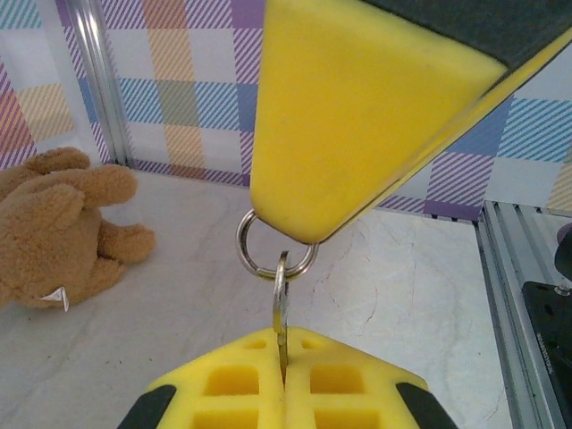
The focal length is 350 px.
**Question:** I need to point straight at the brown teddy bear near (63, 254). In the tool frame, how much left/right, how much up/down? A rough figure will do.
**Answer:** Left: 21 cm / down: 11 cm.

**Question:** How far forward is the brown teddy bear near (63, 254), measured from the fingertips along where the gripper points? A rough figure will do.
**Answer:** 22 cm.

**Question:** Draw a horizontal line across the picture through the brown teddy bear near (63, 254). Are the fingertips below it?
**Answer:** Yes.

